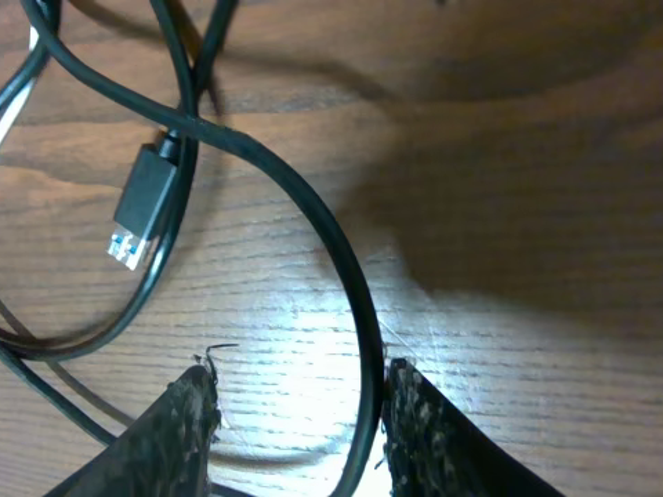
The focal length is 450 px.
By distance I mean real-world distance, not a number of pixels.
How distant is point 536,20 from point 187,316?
0.415 ft

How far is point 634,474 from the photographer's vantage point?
0.391 ft

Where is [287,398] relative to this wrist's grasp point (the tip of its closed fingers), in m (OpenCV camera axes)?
(-0.004, 0.013, 0.047)

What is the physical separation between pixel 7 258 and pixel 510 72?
7.16 inches

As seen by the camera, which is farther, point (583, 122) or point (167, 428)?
point (583, 122)

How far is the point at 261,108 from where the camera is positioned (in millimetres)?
124

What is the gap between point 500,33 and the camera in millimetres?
107

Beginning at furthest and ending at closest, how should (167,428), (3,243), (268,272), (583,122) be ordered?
(3,243)
(268,272)
(583,122)
(167,428)

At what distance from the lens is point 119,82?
135 mm

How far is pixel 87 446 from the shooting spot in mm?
171

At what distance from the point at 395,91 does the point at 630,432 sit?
102 millimetres

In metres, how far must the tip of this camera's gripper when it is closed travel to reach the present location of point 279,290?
0.05

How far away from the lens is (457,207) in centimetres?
11.7

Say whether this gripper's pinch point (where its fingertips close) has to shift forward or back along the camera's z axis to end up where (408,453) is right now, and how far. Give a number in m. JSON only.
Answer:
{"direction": "back", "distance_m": 0.028}

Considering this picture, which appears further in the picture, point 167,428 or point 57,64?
point 57,64

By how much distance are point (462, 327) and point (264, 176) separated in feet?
0.23

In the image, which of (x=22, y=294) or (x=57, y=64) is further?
(x=22, y=294)

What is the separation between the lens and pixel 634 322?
112mm

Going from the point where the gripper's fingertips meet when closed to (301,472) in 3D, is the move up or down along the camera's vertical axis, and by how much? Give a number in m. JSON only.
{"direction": "down", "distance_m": 0.039}

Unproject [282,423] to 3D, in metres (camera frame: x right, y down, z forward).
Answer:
(-0.016, 0.056, 0.144)

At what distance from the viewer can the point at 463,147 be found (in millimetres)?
114

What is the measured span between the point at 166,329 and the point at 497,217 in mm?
109

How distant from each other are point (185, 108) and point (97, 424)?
127 millimetres

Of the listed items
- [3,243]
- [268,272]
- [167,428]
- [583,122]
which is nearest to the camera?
[167,428]

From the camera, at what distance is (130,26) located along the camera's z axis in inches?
5.11

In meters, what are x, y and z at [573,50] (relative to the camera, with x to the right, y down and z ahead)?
(0.053, -0.044, 0.104)

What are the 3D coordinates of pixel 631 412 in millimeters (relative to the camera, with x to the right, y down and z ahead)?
(73, 40, 116)
